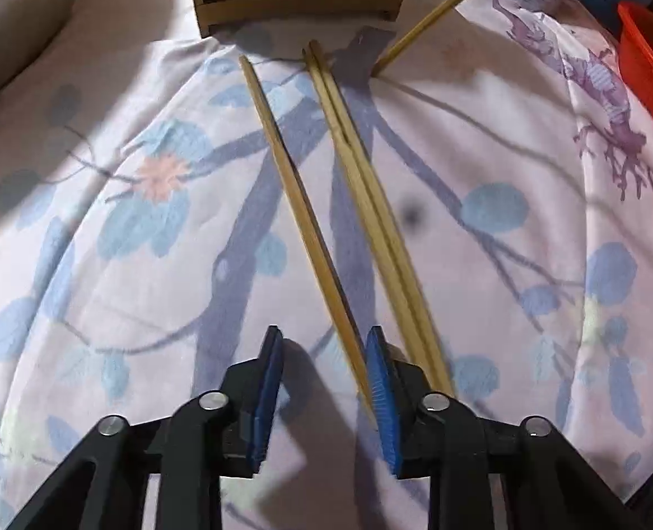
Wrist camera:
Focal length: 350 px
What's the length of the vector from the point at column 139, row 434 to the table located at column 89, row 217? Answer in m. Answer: 0.113 metres.
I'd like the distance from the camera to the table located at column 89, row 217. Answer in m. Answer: 0.135 metres.
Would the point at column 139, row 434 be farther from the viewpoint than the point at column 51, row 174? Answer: No.
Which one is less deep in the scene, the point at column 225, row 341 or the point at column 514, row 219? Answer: The point at column 225, row 341.
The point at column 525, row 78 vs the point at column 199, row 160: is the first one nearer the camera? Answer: No.
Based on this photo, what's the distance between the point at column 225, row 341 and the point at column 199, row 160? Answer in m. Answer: 0.085 metres.
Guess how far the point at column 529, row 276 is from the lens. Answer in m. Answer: 0.149 metres.
